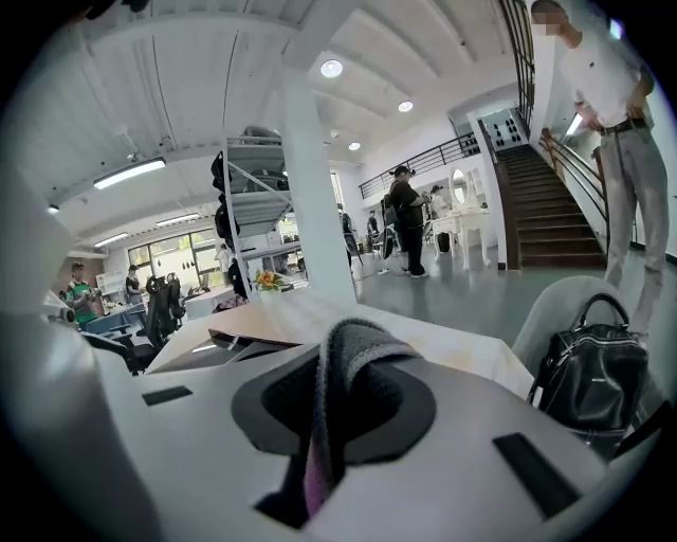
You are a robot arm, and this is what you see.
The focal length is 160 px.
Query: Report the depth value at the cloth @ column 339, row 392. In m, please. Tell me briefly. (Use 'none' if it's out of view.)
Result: 0.079 metres.
